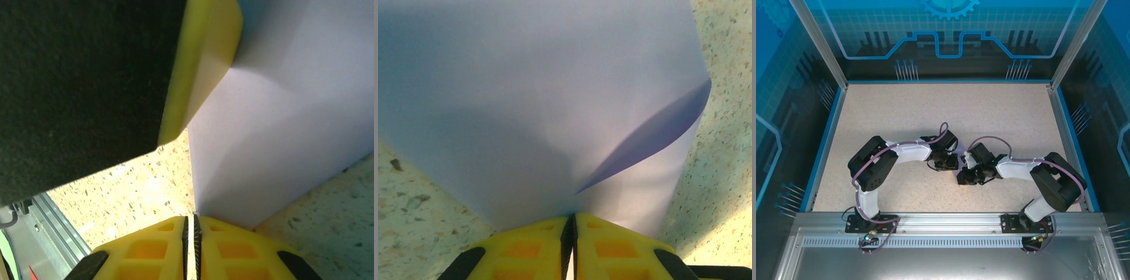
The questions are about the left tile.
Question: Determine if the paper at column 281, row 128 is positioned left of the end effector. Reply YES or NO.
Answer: NO

